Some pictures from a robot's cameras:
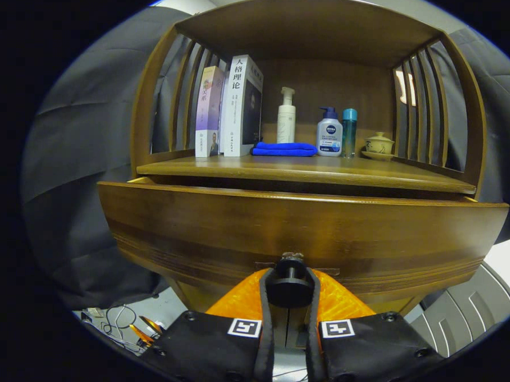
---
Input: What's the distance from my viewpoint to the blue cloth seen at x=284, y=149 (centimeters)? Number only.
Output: 37.6
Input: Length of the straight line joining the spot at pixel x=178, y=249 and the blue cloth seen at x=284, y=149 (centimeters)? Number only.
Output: 29.5
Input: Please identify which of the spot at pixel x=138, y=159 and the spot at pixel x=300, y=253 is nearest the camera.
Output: spot at pixel x=300, y=253
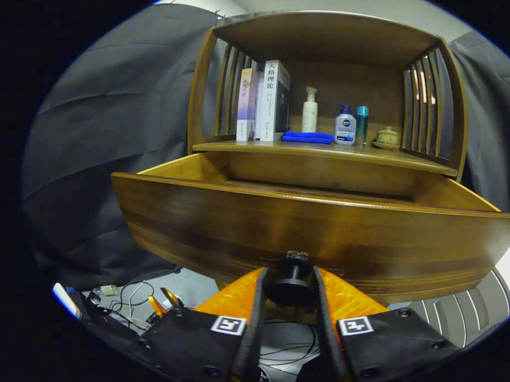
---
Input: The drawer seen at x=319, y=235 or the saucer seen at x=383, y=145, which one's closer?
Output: drawer
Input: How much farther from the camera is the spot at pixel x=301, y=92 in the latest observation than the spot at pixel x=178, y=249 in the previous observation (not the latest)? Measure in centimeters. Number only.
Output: 37.5
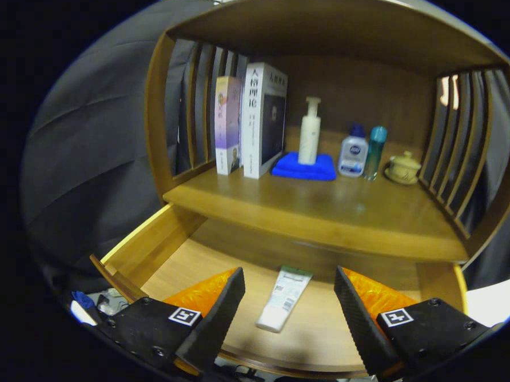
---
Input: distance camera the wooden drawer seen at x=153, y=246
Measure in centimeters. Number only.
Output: 28.8
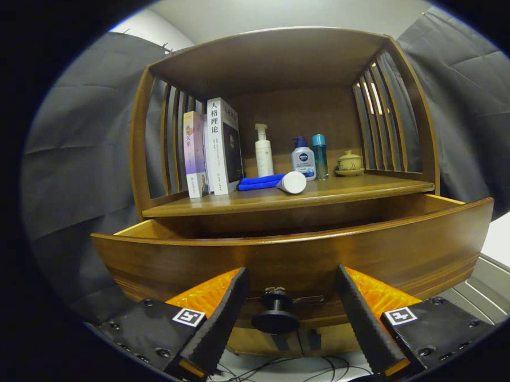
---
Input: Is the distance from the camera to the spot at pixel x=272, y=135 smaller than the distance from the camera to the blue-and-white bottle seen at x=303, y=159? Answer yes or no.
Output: No.
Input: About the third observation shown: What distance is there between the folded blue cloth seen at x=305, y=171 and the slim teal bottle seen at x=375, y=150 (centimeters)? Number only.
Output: 16.7
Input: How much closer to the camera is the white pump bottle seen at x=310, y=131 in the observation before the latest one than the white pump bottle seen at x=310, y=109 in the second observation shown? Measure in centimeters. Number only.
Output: 9.6
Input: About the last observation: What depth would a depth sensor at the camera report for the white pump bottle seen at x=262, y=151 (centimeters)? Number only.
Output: 50.4
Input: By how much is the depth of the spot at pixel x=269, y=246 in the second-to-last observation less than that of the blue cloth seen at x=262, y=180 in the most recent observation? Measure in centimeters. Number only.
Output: 11.0
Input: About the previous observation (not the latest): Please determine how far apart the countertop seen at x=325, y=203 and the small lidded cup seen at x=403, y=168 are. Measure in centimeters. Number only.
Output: 23.0
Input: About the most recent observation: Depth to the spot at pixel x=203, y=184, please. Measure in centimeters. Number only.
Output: 45.8
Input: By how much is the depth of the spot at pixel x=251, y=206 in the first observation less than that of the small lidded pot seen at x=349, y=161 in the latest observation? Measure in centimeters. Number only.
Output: 31.1
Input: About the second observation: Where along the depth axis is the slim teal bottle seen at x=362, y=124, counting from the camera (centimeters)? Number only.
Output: 43.4
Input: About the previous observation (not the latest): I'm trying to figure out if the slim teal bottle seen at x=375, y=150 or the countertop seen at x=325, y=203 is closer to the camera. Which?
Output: countertop
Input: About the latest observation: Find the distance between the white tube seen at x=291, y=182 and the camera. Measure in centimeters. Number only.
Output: 28.6
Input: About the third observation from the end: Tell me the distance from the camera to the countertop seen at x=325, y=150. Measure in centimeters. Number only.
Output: 28.0
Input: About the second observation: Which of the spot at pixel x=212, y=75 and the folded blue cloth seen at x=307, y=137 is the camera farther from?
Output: spot at pixel x=212, y=75
